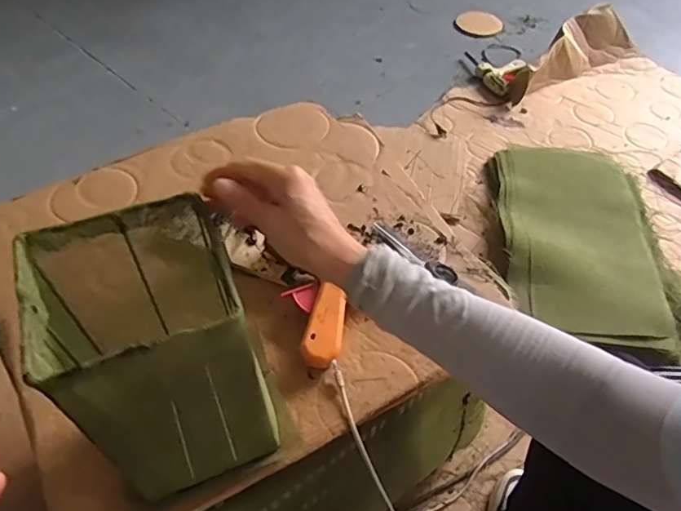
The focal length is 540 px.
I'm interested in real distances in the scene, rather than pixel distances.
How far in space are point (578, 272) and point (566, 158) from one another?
0.395 metres

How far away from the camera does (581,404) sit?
361 millimetres

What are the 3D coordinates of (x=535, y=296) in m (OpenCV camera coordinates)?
(0.406, 0.086, 1.075)

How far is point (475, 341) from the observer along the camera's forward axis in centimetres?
39.2

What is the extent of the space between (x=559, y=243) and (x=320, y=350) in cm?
73.5

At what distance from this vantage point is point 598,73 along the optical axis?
1.647 metres

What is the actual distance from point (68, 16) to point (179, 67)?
428 millimetres

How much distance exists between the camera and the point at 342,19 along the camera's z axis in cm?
182.2

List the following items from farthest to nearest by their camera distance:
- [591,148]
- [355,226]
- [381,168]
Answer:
[591,148] → [381,168] → [355,226]

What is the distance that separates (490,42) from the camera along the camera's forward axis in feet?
5.714

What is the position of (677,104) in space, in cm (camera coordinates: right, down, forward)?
(101.4, -45.1, 155.8)

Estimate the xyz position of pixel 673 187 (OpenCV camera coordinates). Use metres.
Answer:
(0.849, -0.174, 1.306)

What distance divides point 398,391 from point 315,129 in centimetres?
48.1

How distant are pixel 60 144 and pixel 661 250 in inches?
58.60

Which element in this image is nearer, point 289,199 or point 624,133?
point 289,199

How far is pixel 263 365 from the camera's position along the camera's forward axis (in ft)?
1.996

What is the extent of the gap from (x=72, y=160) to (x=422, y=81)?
97.3 cm

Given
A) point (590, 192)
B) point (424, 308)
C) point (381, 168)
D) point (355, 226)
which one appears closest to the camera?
point (424, 308)

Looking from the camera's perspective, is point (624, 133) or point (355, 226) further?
point (624, 133)

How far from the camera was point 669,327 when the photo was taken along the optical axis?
0.992m

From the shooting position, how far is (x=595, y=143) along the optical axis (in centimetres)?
143.5

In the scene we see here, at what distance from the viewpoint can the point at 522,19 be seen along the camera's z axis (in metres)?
1.886

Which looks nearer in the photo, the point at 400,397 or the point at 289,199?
the point at 289,199
